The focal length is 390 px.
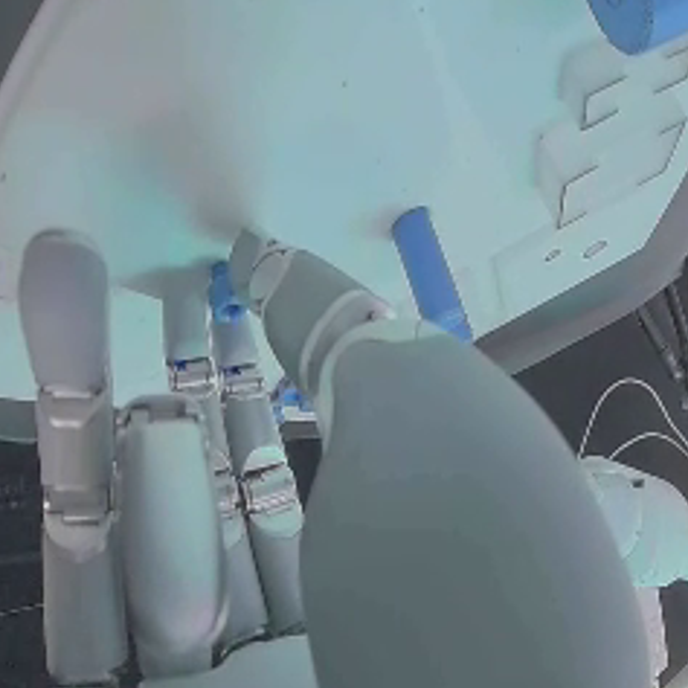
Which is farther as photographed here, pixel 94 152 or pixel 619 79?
pixel 619 79

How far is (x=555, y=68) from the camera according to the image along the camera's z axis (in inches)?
4.72

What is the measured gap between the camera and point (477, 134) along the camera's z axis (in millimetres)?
140

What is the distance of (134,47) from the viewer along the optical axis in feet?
0.242

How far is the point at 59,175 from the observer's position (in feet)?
0.292

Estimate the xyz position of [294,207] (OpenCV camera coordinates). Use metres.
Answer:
(-0.018, -0.040, 0.139)

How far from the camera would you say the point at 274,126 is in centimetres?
10.9

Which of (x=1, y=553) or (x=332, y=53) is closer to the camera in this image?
(x=332, y=53)

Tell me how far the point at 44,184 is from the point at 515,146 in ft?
0.556

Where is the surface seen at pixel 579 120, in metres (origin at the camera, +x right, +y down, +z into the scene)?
(0.092, -0.073, 0.132)

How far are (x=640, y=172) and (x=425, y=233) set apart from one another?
11.5cm

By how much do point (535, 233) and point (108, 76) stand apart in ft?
0.712

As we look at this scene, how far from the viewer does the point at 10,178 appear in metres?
0.081

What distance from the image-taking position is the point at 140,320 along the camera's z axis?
15.6cm

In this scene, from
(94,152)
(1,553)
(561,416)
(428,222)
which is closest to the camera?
(94,152)

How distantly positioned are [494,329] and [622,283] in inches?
7.82

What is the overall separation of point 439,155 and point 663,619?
4.415ft

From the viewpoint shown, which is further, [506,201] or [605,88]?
[506,201]

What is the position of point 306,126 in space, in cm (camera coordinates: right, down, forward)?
(-1.1, -5.3, 11.3)

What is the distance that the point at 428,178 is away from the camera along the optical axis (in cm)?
15.3

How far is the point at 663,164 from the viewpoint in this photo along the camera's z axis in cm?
14.9

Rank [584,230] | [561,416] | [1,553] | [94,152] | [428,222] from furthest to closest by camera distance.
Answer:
[561,416], [1,553], [584,230], [428,222], [94,152]
